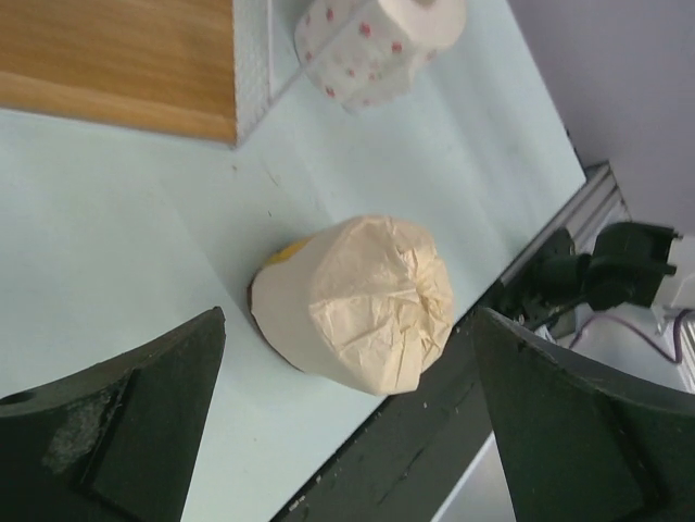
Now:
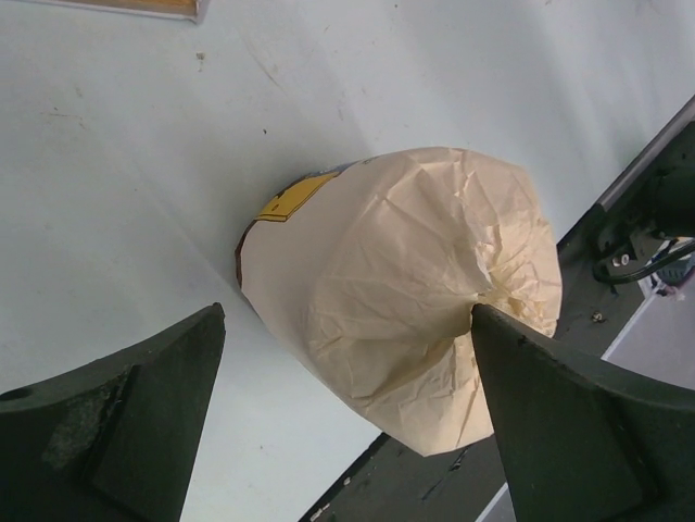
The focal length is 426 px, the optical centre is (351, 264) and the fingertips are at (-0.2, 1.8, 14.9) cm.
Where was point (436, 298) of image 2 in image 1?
[380, 287]
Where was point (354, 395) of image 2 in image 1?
[334, 342]
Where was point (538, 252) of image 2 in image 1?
[437, 274]
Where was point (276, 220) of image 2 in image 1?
[281, 261]
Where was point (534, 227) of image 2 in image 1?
[434, 258]
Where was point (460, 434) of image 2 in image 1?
[397, 380]
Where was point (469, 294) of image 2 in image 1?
[399, 290]
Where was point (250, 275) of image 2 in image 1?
[262, 296]
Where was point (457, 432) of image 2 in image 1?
[395, 377]
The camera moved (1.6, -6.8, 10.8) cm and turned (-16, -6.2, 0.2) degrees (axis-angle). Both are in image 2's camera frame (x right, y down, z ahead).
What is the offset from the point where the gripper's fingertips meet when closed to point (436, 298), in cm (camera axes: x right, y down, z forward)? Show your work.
In image 1: (380, 287)
Lens distortion: small
Without the rotation = (380, 287) rotated by (16, 6.2, -0.2) degrees = (428, 166)
Disparity in y = 166 - 298 = -132 px
Pixels from centre = 166 - 264 = -98 px
Depth = (focal length * move down - pixels from centre * move ahead) / disparity = (426 * (-6.8) - (-98) * 10.8) / (-132) = (-2896.8 - (-1058.4)) / (-132) = -1838.4 / (-132) = 13.9 cm
Right of the camera = (x - centre x) * depth / focal length = (436 - 351) * 13.9 / 426 = 2.8 cm
Down from the camera = (y - centre y) * depth / focal length = (298 - 264) * 13.9 / 426 = 1.1 cm
Offset = (right, down, depth) - fingertips = (2.8, 1.1, 13.9) - (-0.2, 1.8, 14.9) = (3.0, -0.7, -1.0) cm
Is that point where the fingertips would close? maybe
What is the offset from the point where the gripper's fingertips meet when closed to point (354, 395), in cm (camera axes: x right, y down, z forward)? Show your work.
In image 1: (334, 342)
Lens distortion: small
Without the rotation = (334, 342) rotated by (16, 6.2, -0.2) degrees = (380, 222)
Disparity in y = 222 - 395 = -173 px
Pixels from centre = 222 - 264 = -42 px
Depth = (focal length * move down - pixels from centre * move ahead) / disparity = (426 * (-6.8) - (-42) * 10.8) / (-173) = (-2896.8 - (-453.6)) / (-173) = -2443.2 / (-173) = 14.1 cm
Right of the camera = (x - centre x) * depth / focal length = (354 - 351) * 14.1 / 426 = 0.1 cm
Down from the camera = (y - centre y) * depth / focal length = (395 - 264) * 14.1 / 426 = 4.3 cm
Offset = (right, down, depth) - fingertips = (0.1, 4.3, 14.1) - (-0.2, 1.8, 14.9) = (0.3, 2.5, -0.8) cm
Is that point where the fingertips would close? maybe
